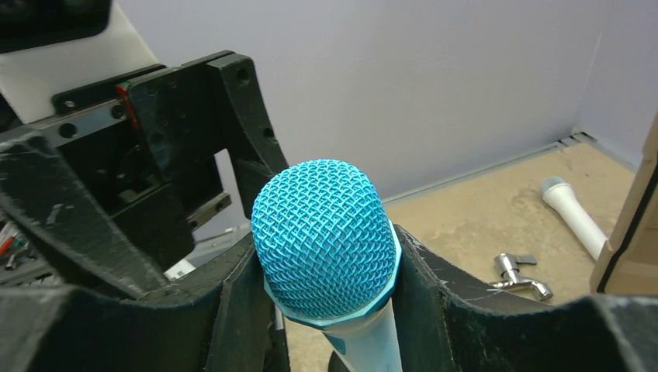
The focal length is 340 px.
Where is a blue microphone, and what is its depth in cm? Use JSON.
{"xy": [325, 239], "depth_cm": 9.0}
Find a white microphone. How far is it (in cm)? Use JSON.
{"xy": [558, 195], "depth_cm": 58.4}
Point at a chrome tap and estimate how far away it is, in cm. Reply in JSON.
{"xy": [514, 282], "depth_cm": 50.8}
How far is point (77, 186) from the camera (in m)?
0.117
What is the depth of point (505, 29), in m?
0.596
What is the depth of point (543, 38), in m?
0.623
